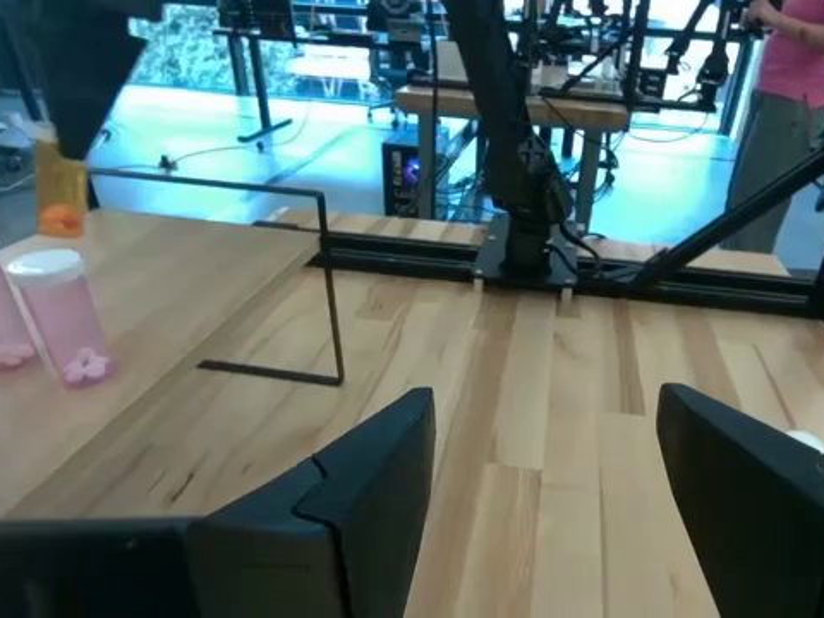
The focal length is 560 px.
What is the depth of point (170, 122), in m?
4.043
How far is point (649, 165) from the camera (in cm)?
397.3
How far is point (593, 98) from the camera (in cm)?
189.1
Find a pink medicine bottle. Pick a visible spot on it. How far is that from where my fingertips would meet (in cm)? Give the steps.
Where the fingertips would meet: pixel (546, 411), depth ~ 11.0 cm
Pink medicine bottle: pixel (45, 272), depth ~ 23.6 cm
Ahead = object depth - fingertip depth = 23.6 - 11.0 = 12.6 cm
Right of the fingertips ~ -20.3 cm
Down from the fingertips ~ -3.7 cm
Distance = sqrt(ahead**2 + right**2 + down**2) = sqrt(12.6**2 + (-20.3)**2 + (-3.7)**2) = 24.2 cm
